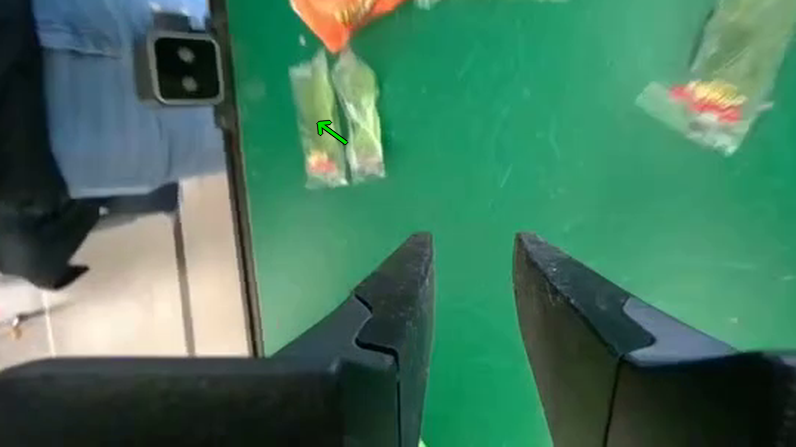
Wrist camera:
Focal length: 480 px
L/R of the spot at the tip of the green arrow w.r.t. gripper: left
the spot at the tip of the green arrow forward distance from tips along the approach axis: 0.175 metres
